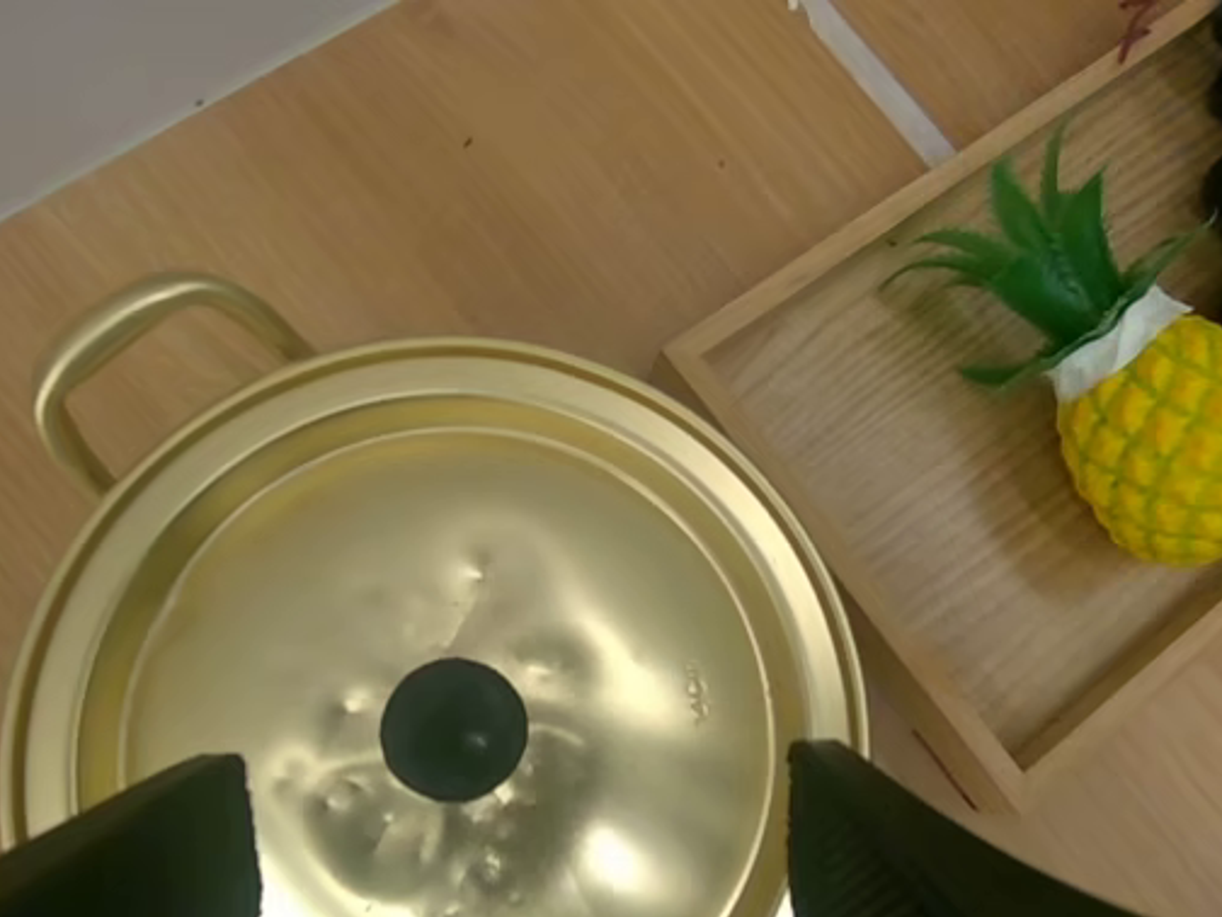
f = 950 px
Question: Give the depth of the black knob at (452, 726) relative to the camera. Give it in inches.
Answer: It's about 7.0 in away.

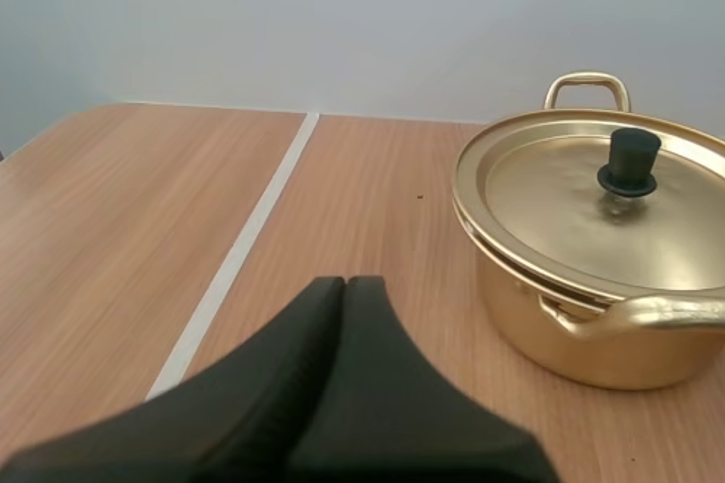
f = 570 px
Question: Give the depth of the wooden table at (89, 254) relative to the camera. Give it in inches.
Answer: It's about 13.9 in away.

